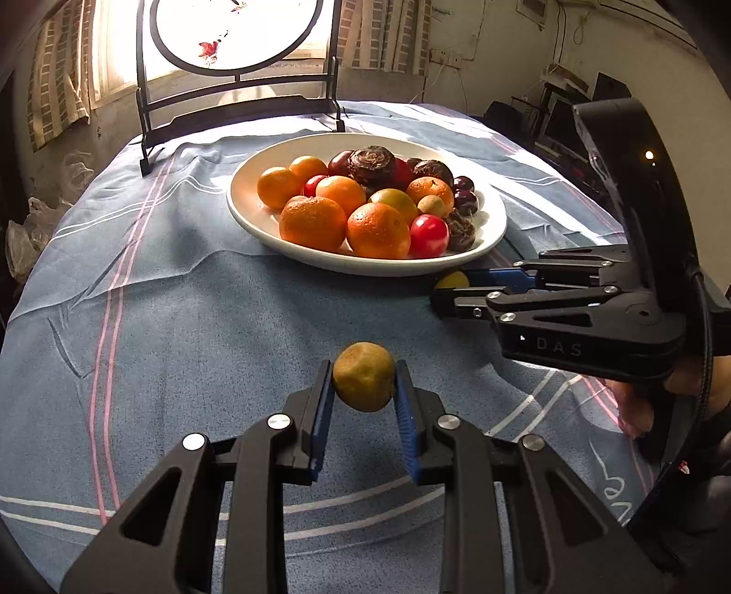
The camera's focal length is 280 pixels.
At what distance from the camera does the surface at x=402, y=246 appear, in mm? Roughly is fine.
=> 171
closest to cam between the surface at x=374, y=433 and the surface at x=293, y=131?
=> surface at x=374, y=433
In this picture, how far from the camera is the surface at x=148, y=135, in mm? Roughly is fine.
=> 312
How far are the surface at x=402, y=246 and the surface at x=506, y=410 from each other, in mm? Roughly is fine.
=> 118
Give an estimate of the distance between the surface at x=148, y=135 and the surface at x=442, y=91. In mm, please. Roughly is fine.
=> 1306
